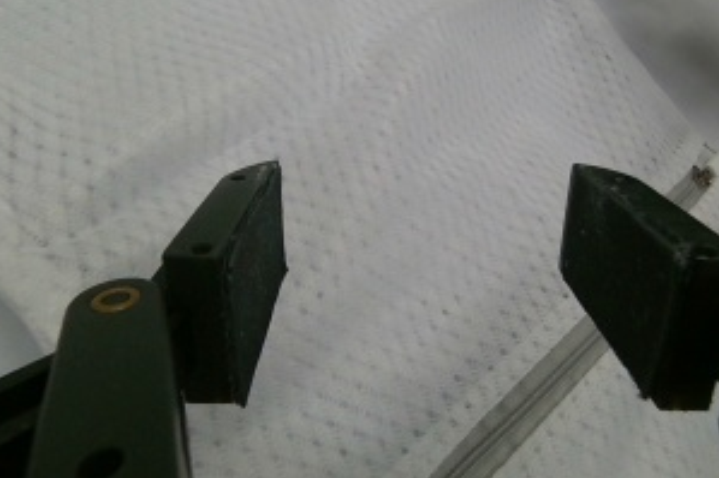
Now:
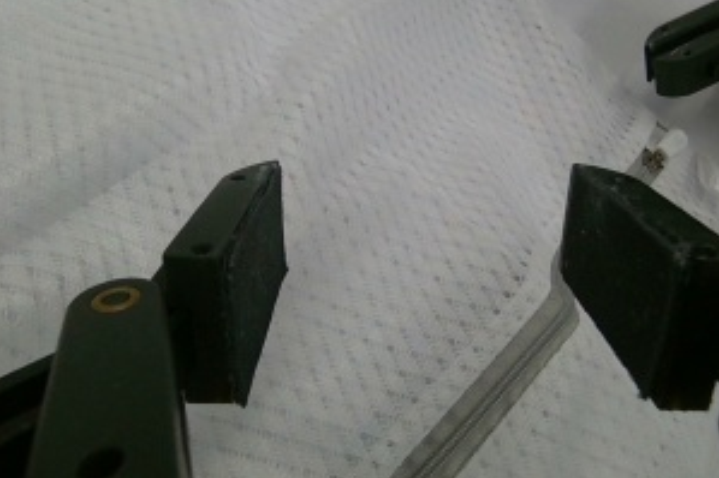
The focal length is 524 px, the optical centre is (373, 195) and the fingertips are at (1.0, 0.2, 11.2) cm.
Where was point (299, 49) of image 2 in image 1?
[390, 42]
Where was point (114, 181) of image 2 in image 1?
[228, 145]
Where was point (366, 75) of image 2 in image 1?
[450, 72]
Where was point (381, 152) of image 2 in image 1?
[464, 143]
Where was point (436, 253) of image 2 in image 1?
[498, 254]
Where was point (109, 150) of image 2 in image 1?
[228, 116]
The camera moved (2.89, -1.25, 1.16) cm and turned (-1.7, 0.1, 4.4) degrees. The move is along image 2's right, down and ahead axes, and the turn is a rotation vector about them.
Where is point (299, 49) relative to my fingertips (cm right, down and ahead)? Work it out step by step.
In image 1: (390, 42)
Lens distortion: small
Without the rotation = (390, 42) rotated by (1.7, -0.1, -4.4) degrees = (377, 24)
Shift in x = 377 - 299 = 78 px
Pixels from centre = 377 - 373 = 4 px
Depth = (focal length * move right - pixels from centre * move ahead) / shift = (524 * 2.89 - 4 * 1.16) / 78 = (1514.36 - 4.64) / 78 = 1509.72 / 78 = 19.4 cm
Right of the camera = (x - centre x) * depth / focal length = (299 - 373) * 19.4 / 524 = -2.7 cm
Down from the camera = (y - centre y) * depth / focal length = (49 - 195) * 19.4 / 524 = -5.4 cm
Offset = (right, down, depth) - fingertips = (-2.7, -5.4, 19.4) - (1.0, 0.2, 11.2) = (-3.7, -5.6, 8.2) cm
Between the fingers? no
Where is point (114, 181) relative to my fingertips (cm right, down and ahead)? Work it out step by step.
In image 1: (228, 145)
Lens distortion: small
Without the rotation = (228, 145) rotated by (1.7, -0.1, -4.4) degrees = (223, 141)
Shift in x = 223 - 114 = 109 px
Pixels from centre = 223 - 373 = -150 px
Depth = (focal length * move right - pixels from centre * move ahead) / shift = (524 * 2.89 - (-150) * 1.16) / 109 = (1514.36 - (-174)) / 109 = 1688.36 / 109 = 15.5 cm
Right of the camera = (x - centre x) * depth / focal length = (114 - 373) * 15.5 / 524 = -7.7 cm
Down from the camera = (y - centre y) * depth / focal length = (181 - 195) * 15.5 / 524 = -0.4 cm
Offset = (right, down, depth) - fingertips = (-7.7, -0.4, 15.5) - (1.0, 0.2, 11.2) = (-8.7, -0.6, 4.3) cm
Between the fingers? no
